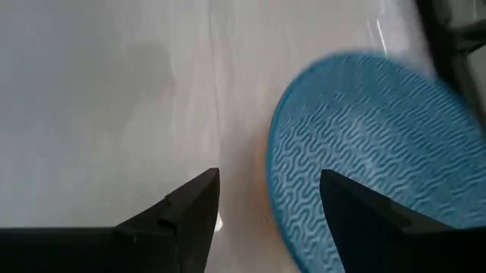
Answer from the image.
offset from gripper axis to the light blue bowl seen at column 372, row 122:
Right 82 mm and up 4 mm.
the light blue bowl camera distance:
175 mm.
